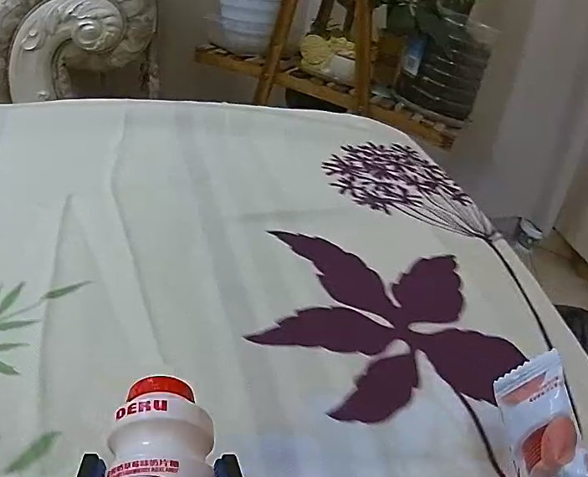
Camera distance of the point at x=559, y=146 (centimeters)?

156.2 cm

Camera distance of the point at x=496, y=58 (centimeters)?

145.1 cm

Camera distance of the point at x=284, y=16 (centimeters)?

94.8 cm

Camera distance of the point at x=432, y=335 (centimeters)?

22.3 cm

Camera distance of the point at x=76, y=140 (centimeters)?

31.3 cm

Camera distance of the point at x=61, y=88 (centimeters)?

85.7 cm

